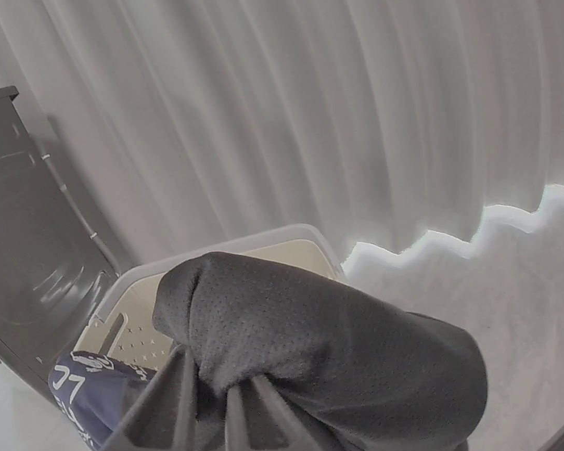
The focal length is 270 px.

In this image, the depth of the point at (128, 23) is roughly 50.7 cm.
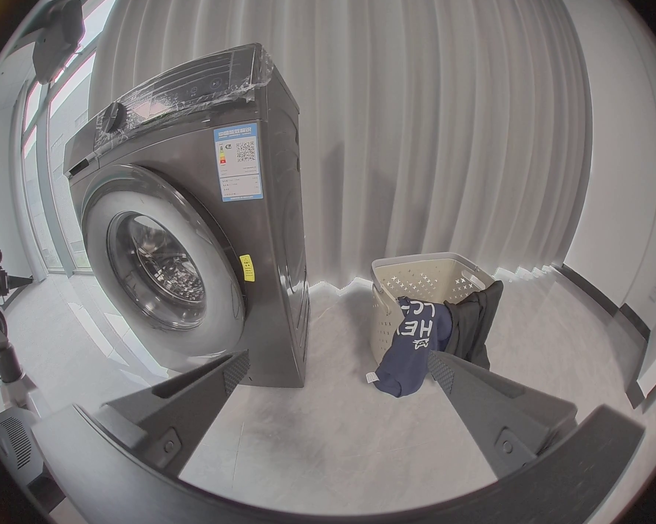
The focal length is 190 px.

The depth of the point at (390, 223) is 85.9 cm.
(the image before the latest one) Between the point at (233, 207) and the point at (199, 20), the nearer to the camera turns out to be the point at (199, 20).
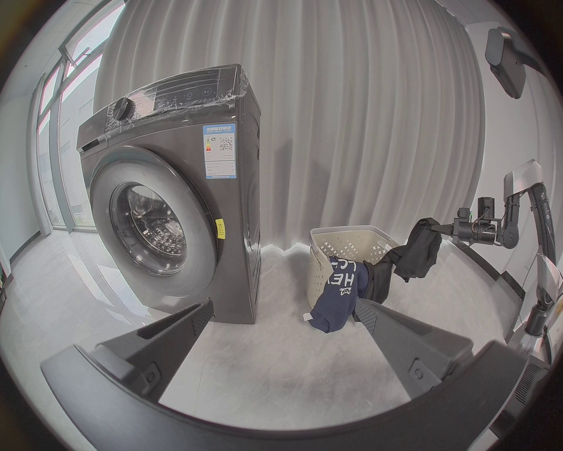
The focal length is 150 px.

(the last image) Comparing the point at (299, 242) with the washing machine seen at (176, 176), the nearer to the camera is the washing machine seen at (176, 176).
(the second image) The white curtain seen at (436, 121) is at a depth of 62.9 cm.
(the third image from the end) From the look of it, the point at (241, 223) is 78.6 cm from the camera.
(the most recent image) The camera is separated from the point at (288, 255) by 104.6 cm.
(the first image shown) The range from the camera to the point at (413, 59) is 52.7 cm.
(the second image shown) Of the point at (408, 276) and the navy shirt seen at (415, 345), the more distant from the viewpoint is the point at (408, 276).
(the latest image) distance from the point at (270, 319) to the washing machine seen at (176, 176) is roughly 65.0 cm
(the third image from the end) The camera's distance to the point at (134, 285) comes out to 45.1 cm.
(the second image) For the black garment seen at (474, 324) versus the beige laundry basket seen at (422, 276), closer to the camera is the black garment.
